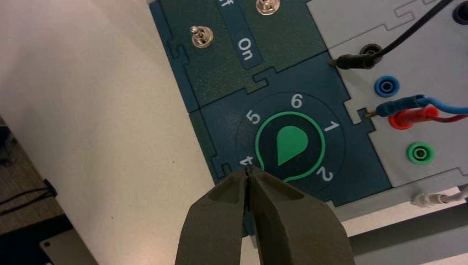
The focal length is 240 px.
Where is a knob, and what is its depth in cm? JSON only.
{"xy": [290, 145], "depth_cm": 14.0}
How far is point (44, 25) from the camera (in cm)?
33.1
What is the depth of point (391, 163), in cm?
14.7
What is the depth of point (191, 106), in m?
0.181
